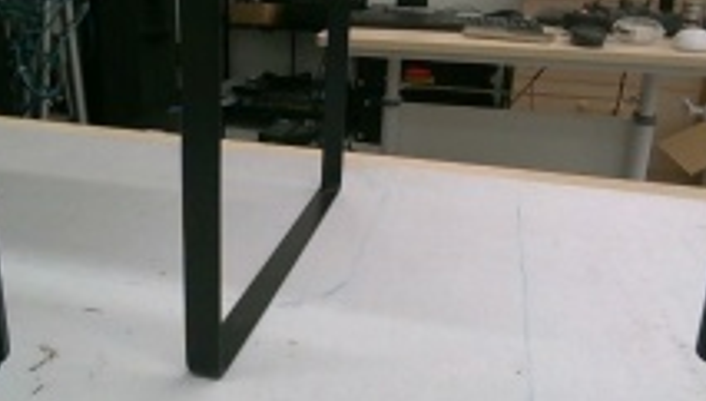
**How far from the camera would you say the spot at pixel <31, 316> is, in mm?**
262

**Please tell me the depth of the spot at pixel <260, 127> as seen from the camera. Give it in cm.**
325.2

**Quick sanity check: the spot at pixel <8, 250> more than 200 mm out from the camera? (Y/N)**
Y

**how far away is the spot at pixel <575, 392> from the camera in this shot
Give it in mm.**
242

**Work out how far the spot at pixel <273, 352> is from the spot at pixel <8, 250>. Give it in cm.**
14.6

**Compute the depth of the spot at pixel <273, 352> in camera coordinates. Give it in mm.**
250

